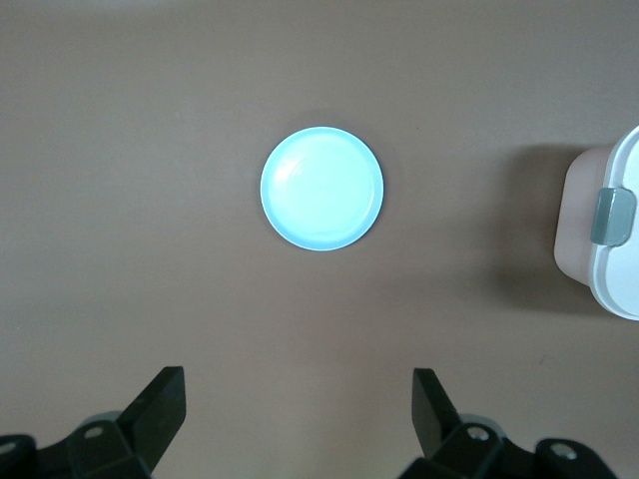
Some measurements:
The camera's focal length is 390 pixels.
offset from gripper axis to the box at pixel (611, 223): right by 336 mm, up by 62 mm
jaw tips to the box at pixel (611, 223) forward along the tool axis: 276 mm
